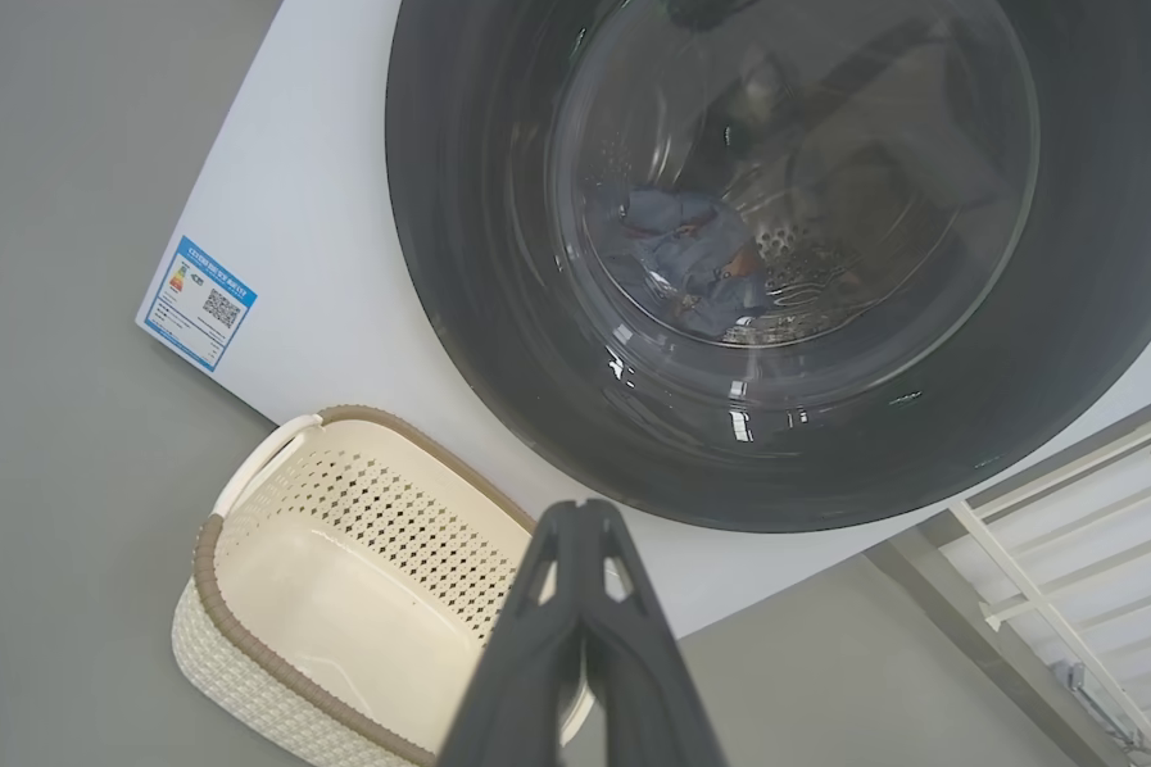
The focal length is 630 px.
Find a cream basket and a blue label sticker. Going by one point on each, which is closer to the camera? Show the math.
Cream basket: pixel (362, 539), depth ≈ 53.9 cm
Blue label sticker: pixel (203, 302), depth ≈ 48.3 cm
Compare the depths: 48.3 < 53.9
Closer: blue label sticker
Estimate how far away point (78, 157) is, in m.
0.571
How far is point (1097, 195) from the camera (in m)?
0.329
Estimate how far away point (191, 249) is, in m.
0.460
